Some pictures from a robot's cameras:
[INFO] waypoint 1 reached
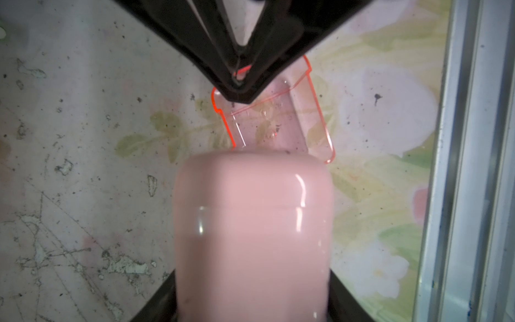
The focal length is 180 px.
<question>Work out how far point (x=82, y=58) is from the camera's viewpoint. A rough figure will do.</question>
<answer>124 mm</answer>
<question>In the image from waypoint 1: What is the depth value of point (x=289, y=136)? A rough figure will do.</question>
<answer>134 mm</answer>
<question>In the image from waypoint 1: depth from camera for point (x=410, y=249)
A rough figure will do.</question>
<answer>145 mm</answer>
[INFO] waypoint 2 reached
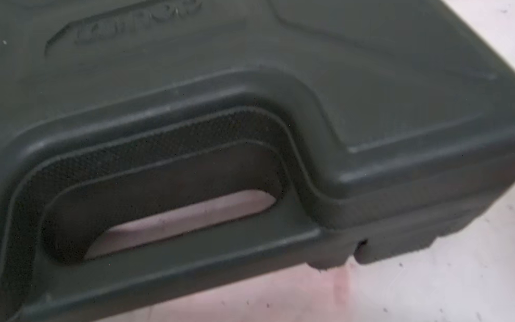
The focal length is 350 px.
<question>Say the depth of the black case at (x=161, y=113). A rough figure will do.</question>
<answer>113 mm</answer>
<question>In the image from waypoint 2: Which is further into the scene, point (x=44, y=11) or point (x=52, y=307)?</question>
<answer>Point (x=44, y=11)</answer>
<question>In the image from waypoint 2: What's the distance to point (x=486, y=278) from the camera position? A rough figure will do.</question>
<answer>141 mm</answer>
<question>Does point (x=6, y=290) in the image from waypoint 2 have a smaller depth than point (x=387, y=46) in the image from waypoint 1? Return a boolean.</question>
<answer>True</answer>
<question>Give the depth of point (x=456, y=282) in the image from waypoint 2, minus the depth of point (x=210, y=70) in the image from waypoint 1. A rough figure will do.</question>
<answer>60 mm</answer>
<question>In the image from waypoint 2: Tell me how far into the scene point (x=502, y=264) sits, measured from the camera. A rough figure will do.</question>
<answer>144 mm</answer>
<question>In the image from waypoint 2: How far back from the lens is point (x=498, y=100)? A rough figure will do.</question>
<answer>105 mm</answer>
